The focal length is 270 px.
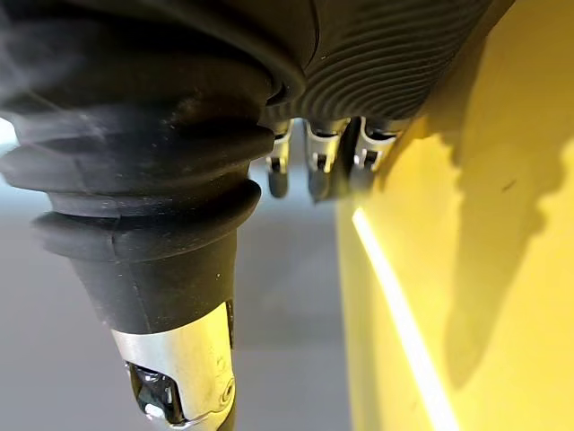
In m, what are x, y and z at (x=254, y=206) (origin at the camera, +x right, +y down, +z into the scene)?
(-0.007, -0.005, 0.074)

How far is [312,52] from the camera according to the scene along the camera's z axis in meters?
0.067

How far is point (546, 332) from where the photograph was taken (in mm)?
55

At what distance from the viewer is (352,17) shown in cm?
6.5

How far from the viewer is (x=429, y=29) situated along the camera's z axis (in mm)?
72

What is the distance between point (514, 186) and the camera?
9.8cm

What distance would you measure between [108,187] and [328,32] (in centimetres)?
6.1

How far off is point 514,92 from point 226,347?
0.460 ft

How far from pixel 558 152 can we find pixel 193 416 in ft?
0.431

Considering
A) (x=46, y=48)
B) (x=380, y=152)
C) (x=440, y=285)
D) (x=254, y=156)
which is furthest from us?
(x=380, y=152)

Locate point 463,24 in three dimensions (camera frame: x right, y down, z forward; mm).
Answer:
(50, -55, 74)

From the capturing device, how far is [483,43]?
0.336 feet

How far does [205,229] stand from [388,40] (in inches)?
2.81

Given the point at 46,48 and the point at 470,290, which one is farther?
the point at 470,290

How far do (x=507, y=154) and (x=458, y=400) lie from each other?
90 millimetres

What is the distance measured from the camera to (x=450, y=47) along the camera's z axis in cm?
8.2

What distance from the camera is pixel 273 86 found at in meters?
0.065

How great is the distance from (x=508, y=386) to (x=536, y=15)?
10.2 centimetres

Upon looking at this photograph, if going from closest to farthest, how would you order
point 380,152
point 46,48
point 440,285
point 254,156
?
point 46,48 < point 254,156 < point 440,285 < point 380,152

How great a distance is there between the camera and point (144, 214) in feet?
0.195

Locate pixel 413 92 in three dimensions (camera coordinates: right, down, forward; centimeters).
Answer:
(4.9, -5.0, 10.1)

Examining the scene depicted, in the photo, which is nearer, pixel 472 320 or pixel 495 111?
pixel 472 320

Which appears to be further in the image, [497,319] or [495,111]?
[495,111]
